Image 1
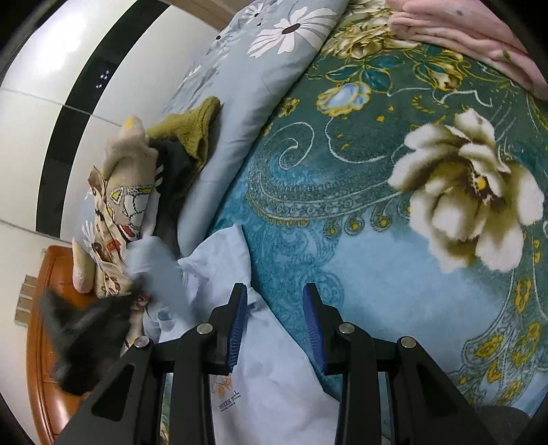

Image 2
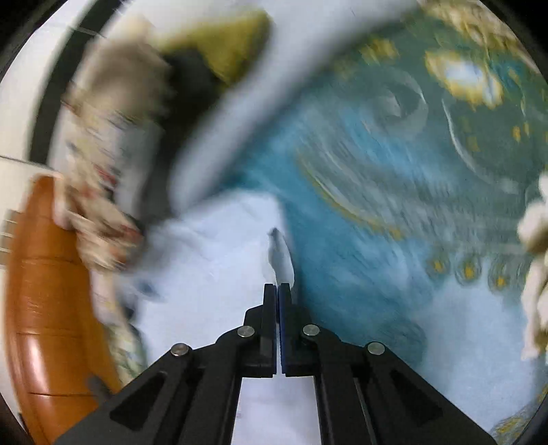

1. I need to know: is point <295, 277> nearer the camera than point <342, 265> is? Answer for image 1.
No
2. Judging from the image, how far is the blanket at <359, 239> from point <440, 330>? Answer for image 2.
Approximately 8.5 centimeters
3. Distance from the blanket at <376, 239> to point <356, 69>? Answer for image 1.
Approximately 23.5 centimeters
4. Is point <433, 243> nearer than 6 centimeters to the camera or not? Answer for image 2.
No
